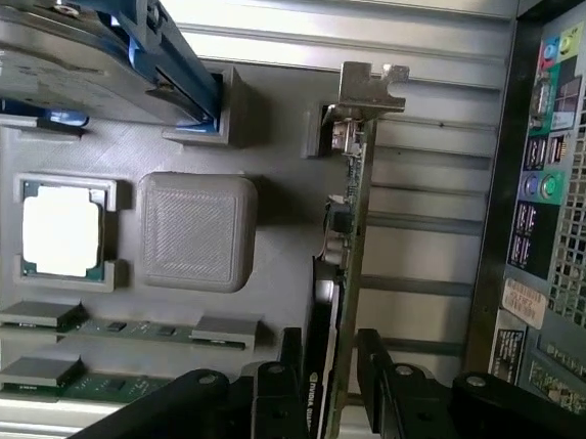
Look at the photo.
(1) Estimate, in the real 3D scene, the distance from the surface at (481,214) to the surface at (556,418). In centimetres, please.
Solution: 17.7 cm
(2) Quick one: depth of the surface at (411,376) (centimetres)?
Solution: 10.5 cm
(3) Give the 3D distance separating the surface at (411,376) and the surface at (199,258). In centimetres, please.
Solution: 6.3 cm
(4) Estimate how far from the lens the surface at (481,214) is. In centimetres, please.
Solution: 24.4 cm
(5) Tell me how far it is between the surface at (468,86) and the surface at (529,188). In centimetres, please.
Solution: 7.0 cm
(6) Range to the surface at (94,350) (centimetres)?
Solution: 24.7 cm
